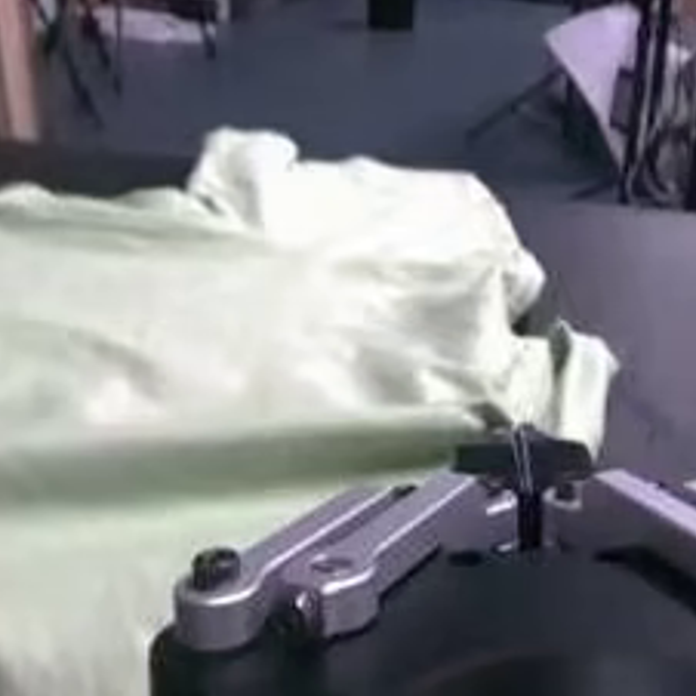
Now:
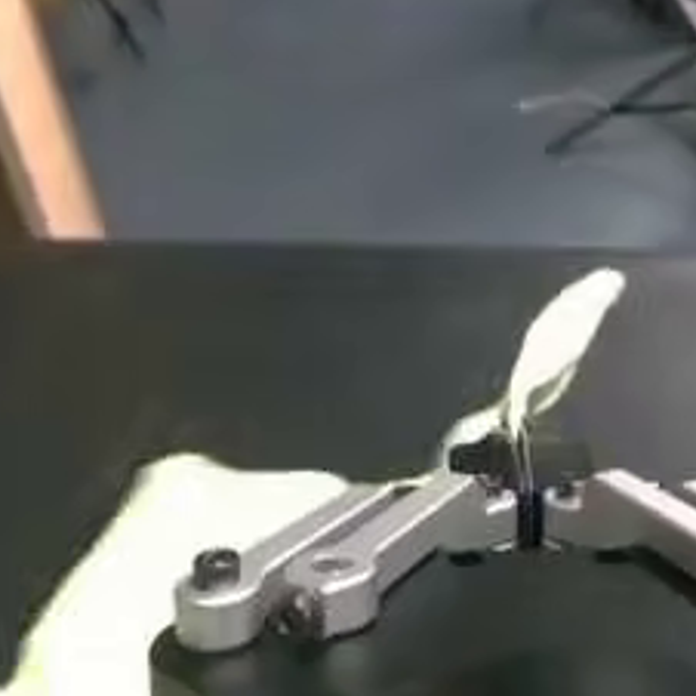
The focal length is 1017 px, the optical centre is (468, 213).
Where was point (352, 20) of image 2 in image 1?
[302, 119]
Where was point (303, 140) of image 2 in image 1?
hidden
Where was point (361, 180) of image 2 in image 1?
hidden
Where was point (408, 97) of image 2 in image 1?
hidden
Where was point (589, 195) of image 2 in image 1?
hidden
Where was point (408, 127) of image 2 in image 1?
hidden
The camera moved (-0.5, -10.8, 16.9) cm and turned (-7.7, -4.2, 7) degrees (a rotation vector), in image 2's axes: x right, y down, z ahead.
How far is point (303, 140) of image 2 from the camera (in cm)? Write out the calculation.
In image 1: hidden, so can't triangulate
Depth ≈ 254.7 cm
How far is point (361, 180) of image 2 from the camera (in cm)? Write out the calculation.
In image 1: hidden, so can't triangulate
Depth ≈ 231.6 cm
